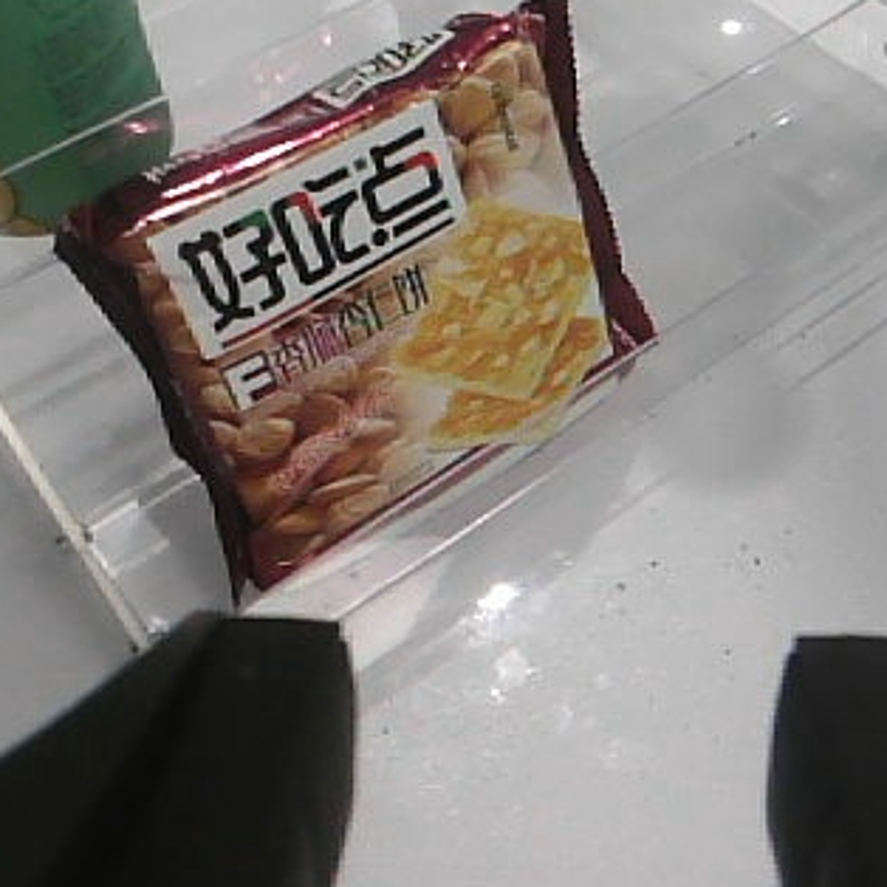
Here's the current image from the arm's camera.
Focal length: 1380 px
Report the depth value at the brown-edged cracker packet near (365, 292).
0.358 meters
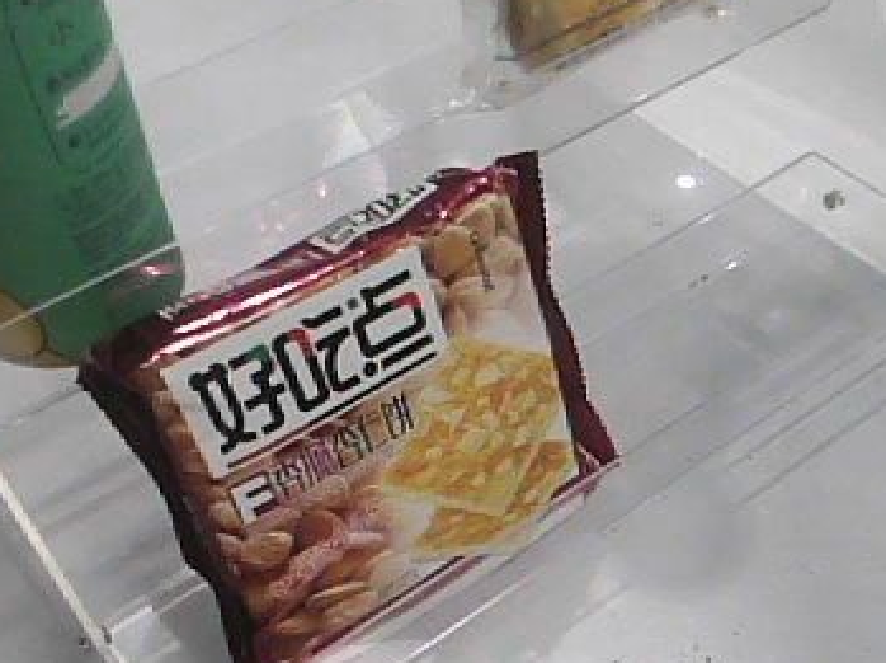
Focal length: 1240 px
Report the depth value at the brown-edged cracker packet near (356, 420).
0.358 meters
